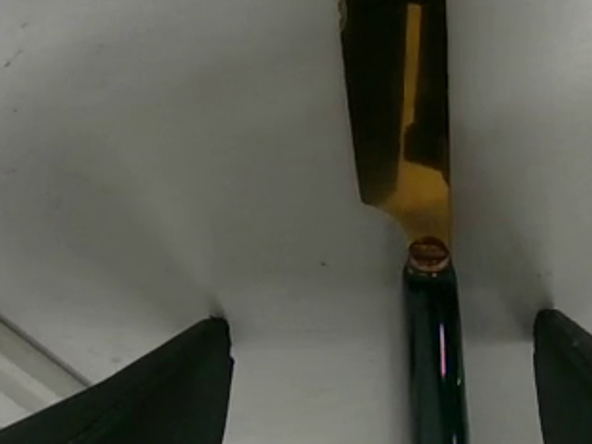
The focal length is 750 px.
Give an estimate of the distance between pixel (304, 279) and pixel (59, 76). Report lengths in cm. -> ~5.4 centimetres
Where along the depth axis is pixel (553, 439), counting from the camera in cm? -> ~12.2 centimetres
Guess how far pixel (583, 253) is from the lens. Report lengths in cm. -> ~13.1 centimetres
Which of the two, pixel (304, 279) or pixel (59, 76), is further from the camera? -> pixel (304, 279)
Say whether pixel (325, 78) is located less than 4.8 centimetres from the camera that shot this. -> nope
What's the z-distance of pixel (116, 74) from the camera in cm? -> ~11.8 centimetres
